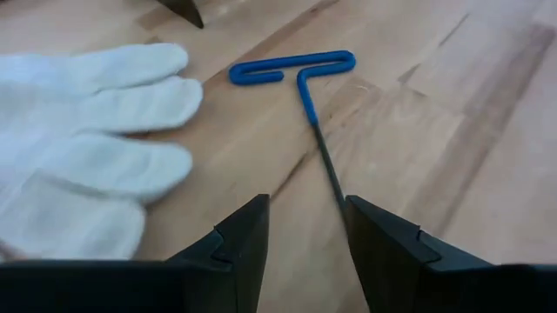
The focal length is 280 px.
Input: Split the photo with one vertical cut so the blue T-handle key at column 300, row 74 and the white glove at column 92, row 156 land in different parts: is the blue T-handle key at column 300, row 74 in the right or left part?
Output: Right
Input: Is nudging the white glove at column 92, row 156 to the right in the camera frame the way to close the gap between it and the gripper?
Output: Yes
